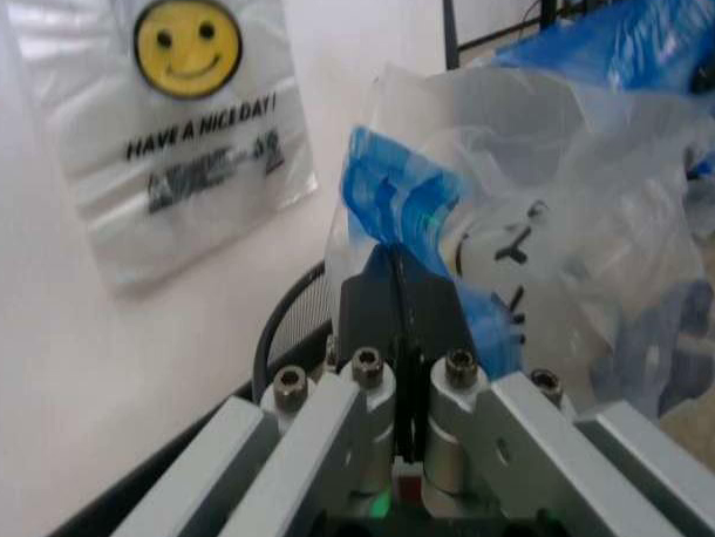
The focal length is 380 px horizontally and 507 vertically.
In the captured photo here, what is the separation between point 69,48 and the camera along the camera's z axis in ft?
1.205

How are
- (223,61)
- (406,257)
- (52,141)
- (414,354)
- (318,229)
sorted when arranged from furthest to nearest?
(318,229)
(223,61)
(52,141)
(406,257)
(414,354)

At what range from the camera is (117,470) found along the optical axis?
48.6 cm

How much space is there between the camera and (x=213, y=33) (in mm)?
457

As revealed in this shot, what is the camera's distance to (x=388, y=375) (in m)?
0.088

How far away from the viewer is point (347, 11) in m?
0.593

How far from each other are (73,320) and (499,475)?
49.9 centimetres

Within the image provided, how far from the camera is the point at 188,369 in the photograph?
52.4cm

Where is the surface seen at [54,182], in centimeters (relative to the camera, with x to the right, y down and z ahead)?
(-31.9, -6.8, 39.4)

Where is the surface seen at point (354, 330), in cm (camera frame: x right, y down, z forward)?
(-0.1, 1.2, 9.8)

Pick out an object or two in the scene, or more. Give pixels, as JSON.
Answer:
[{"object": "bag", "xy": [570, 195]}]

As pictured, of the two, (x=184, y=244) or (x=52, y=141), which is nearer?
(x=52, y=141)

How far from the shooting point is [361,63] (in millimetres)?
628

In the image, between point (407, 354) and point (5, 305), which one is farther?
point (5, 305)

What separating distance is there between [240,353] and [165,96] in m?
0.286

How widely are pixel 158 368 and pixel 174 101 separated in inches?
10.12

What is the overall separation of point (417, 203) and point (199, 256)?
439mm

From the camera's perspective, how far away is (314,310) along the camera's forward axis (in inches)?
25.70
